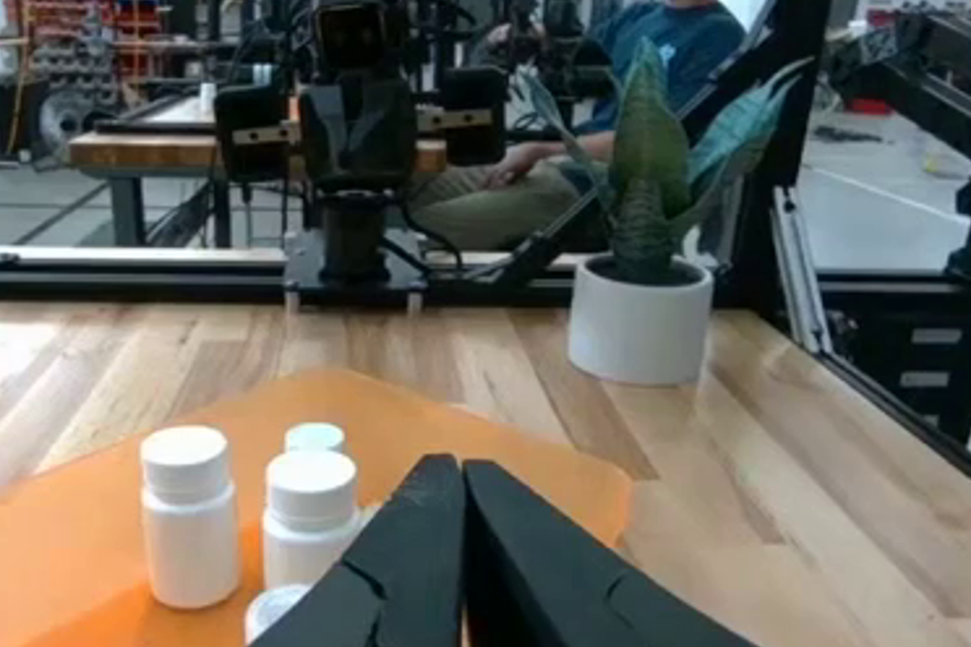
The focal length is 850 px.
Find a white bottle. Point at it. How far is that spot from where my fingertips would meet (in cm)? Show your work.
Where the fingertips would meet: at (468, 505), depth ≈ 11.0 cm
White bottle: at (189, 517), depth ≈ 35.6 cm
Forward = object depth - fingertip depth = 35.6 - 11.0 = 24.6 cm
Right of the fingertips ≈ -9.5 cm
Down from the fingertips ≈ 4.9 cm
Distance = √(forward² + right² + down²) = √(24.6² + (-9.5)² + 4.9²) = 26.8 cm
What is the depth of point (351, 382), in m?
0.461
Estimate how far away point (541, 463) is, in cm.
38.9
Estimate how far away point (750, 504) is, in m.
0.466
